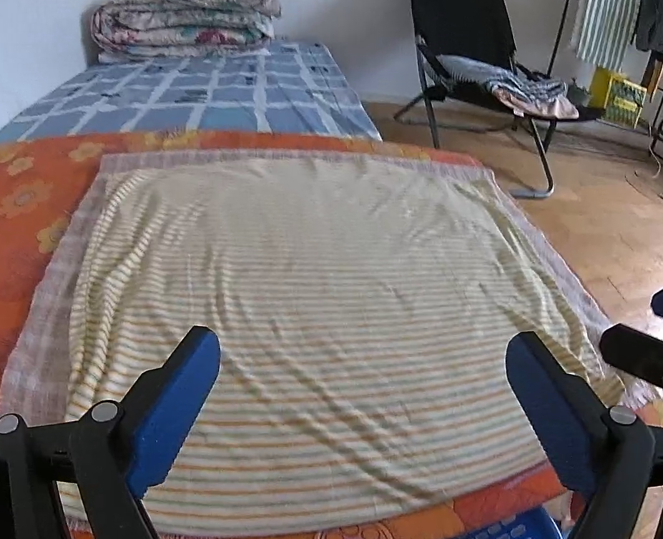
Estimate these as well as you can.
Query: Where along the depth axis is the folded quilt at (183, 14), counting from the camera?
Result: About 110.4cm from the camera.
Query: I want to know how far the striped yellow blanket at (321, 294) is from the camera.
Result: Looks like 37.8cm.
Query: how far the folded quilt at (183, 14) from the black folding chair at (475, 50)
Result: Close to 123.7cm.
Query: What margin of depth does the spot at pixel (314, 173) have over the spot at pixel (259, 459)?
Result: 29.2cm farther.
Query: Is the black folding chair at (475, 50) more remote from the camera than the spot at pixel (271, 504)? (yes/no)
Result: Yes
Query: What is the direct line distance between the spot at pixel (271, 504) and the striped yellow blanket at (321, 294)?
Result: Somewhere around 20.6cm.
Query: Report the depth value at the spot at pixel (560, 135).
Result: Roughly 186.2cm.
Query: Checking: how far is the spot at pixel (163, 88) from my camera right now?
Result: 90.8cm from the camera.
